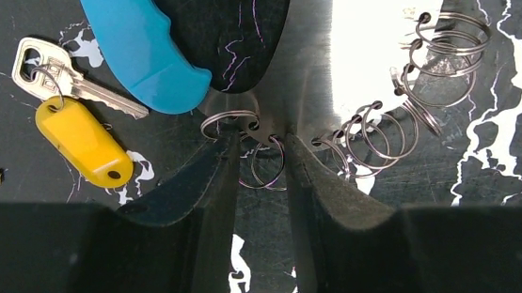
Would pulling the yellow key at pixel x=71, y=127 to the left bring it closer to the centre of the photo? no
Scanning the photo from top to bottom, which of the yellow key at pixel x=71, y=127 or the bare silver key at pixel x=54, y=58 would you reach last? the yellow key
